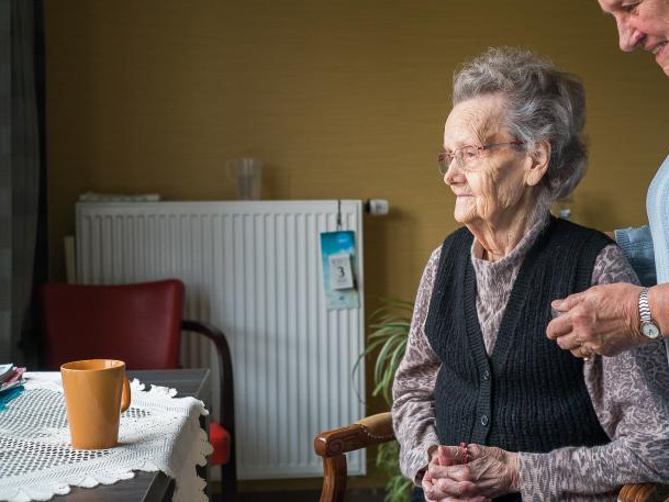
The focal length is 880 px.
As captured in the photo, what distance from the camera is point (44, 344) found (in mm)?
2987

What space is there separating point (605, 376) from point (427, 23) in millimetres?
2212

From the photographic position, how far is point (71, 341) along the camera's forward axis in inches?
118

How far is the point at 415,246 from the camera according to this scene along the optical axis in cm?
342

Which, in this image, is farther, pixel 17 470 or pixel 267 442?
pixel 267 442

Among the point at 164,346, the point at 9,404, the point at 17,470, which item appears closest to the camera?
the point at 17,470

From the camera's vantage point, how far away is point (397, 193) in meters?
3.41

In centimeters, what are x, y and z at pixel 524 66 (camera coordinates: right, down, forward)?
(37, -36, 167)

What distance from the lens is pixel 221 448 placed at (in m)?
2.54

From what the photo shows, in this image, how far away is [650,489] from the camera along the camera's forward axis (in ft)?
4.51

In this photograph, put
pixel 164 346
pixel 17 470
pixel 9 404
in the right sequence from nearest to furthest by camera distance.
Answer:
pixel 17 470
pixel 9 404
pixel 164 346

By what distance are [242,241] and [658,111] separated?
68.2 inches

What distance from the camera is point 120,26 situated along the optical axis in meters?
3.36

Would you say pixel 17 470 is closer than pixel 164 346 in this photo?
Yes

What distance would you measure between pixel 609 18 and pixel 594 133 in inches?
17.9

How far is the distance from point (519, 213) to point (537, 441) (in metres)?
0.43

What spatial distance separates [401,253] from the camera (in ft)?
11.2

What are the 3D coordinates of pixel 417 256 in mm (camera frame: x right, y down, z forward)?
(327, 21, 3424)

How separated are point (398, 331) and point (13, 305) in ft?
4.13

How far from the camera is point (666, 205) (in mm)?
1167

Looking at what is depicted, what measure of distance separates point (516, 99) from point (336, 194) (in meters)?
1.78

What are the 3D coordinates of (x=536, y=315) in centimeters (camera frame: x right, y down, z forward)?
(36, 12, 154)
